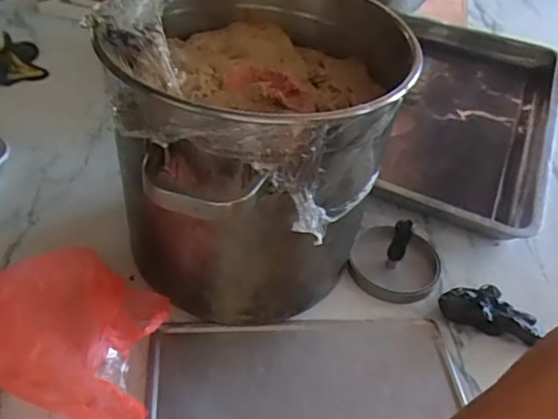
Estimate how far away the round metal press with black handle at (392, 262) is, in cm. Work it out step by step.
Edge pixels: (348, 262), (440, 262)
Actual span ≈ 11.7 cm
Span in pixels = 440 - 348 = 92 px
Focal length ≈ 560 px
Distance from the camera = focal length × actual span / span in pixels = 560 × 11.7 / 92 = 71.2 cm
